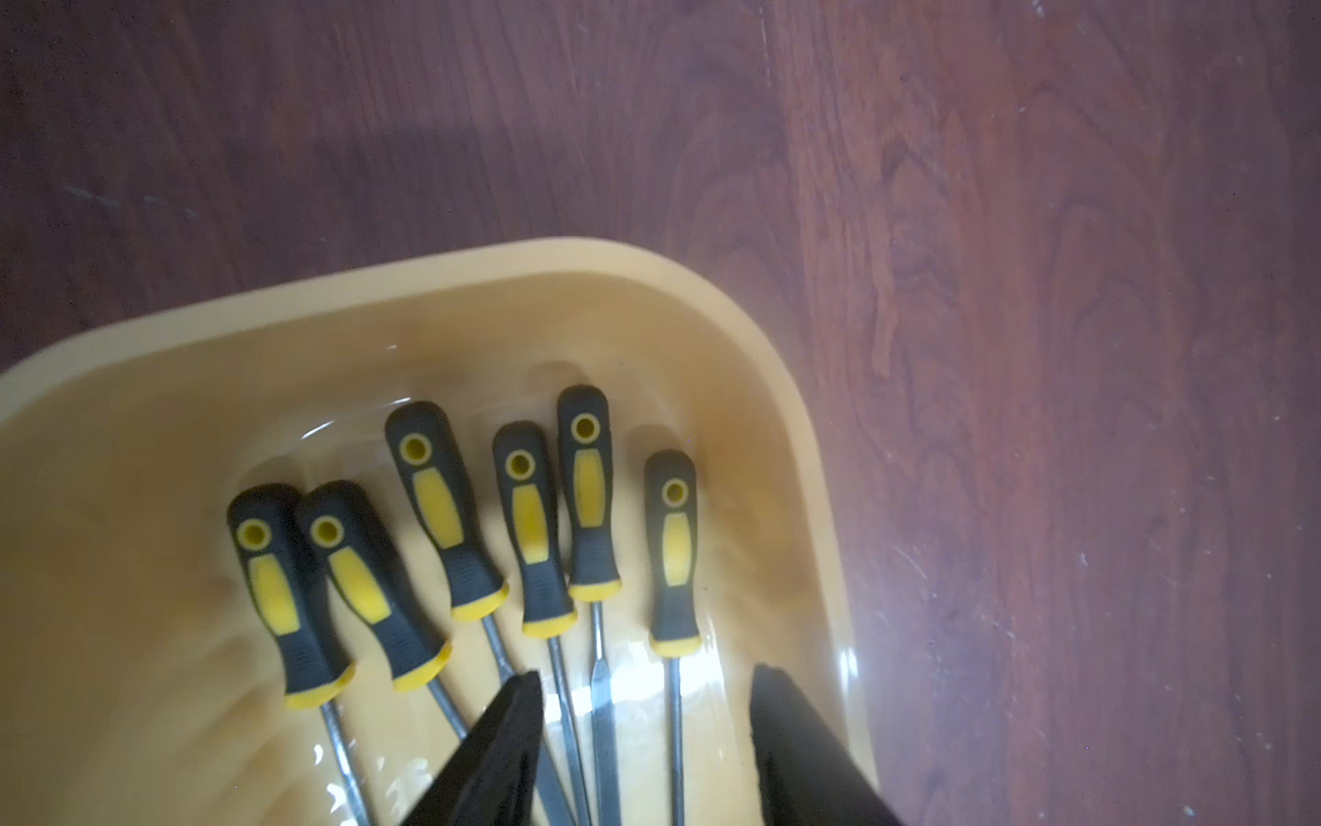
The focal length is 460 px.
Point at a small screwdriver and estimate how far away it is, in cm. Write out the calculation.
Pixel: (525, 483)
Endpoints: (523, 629), (575, 620)
Size in the image = √((575 − 523)² + (629 − 620)²) = 53 px
True size ≈ 1.6 cm
Distance from the camera = focal length × true size ÷ size in the image = 460 × 1.6 ÷ 53 = 13.9 cm
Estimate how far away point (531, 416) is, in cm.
14.7
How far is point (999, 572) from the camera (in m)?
0.180
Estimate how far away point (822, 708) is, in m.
0.126
